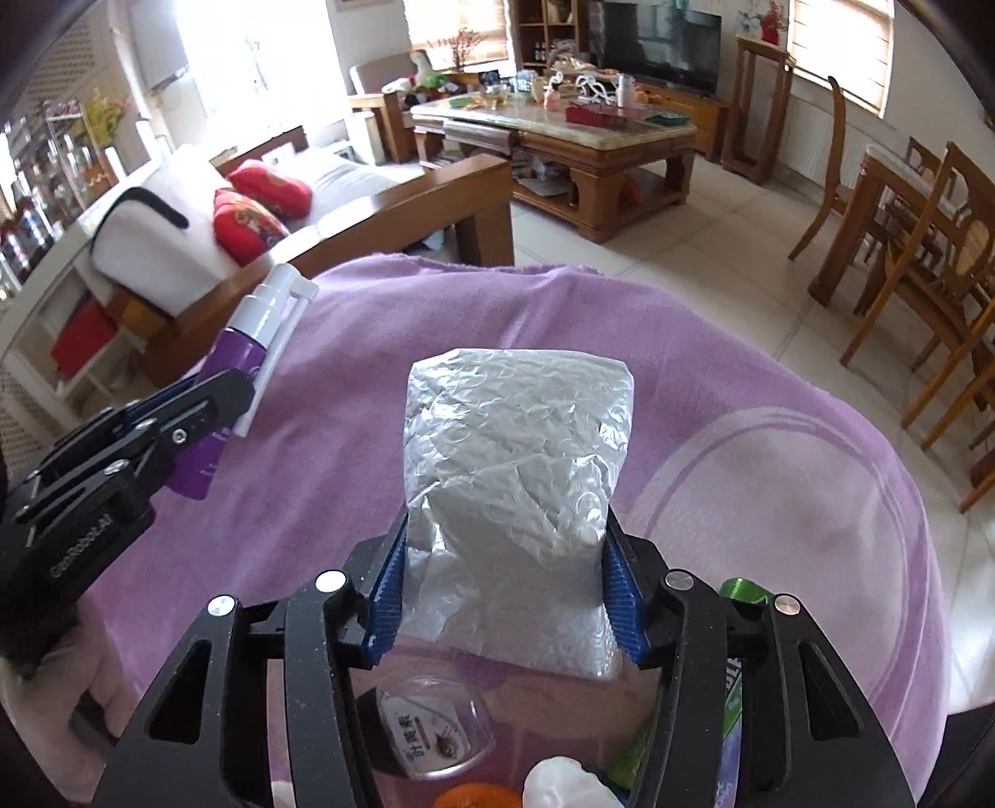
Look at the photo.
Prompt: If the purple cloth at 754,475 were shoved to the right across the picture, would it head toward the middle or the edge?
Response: the edge

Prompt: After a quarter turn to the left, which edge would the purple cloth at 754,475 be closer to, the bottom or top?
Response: top

